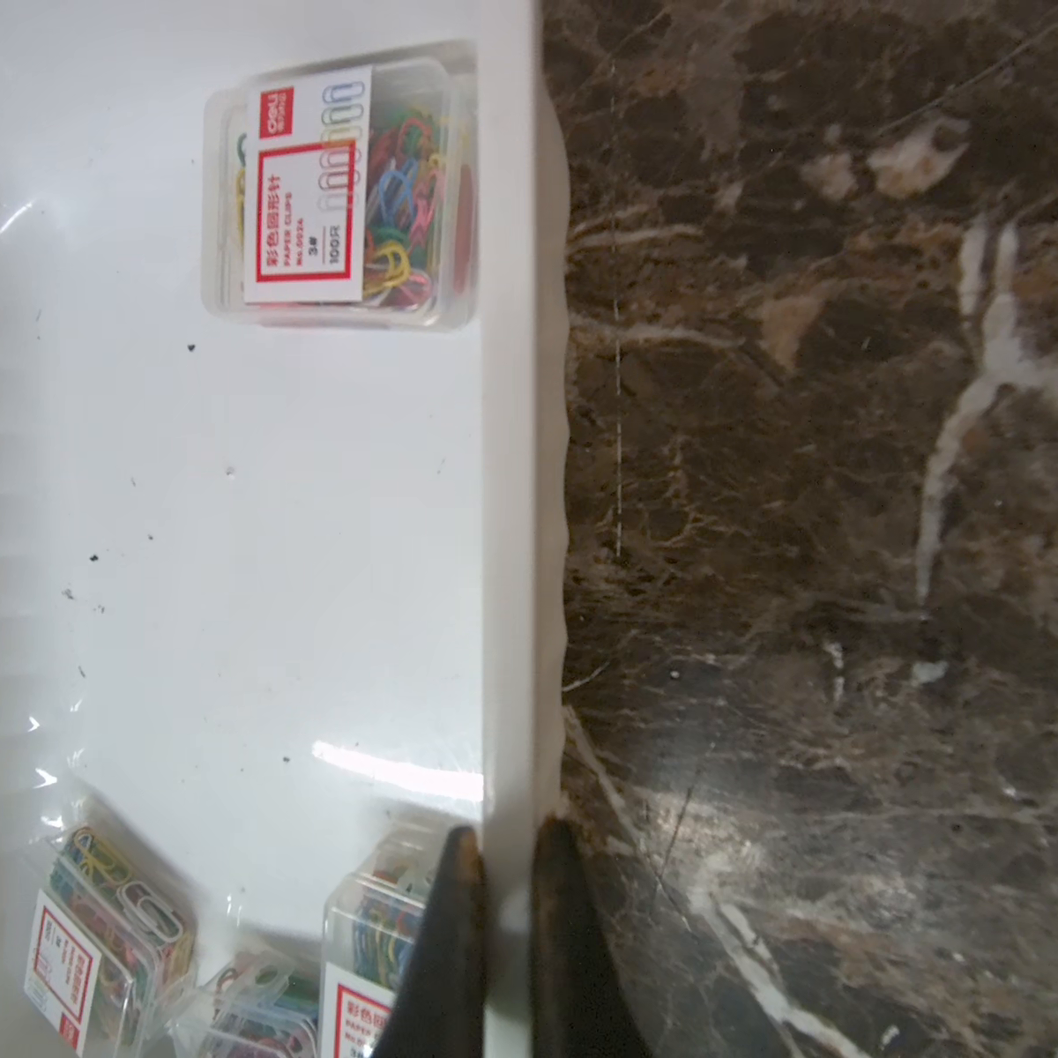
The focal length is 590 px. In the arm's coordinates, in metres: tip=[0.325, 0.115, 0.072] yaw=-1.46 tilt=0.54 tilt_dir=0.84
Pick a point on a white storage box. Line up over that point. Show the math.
White storage box: at (31, 411)
Going straight down, the gripper lands at: (603, 719)
Error right in the picture ≈ -0.182 m
Error up in the picture ≈ 0.077 m
Picture right, in the arm's axes = (cos(yaw), sin(yaw)) = (cos(-1.46), sin(-1.46)) = (0.111, -0.994)
Picture up, in the arm's axes = (-sin(yaw), cos(yaw)) = (0.994, 0.111)
Move = error right × picture right + error up × picture up = -0.182 × (0.111, -0.994) + 0.077 × (0.994, 0.111) = (0.056, 0.189) m
Target = tip + move = (0.325, 0.115) + (0.056, 0.189) = (0.381, 0.304) m
Length of the move = √(0.056² + 0.189²) = 0.197 m
Already lined up (within 0.02 m)? 0.197 ≥ 0.02, so no
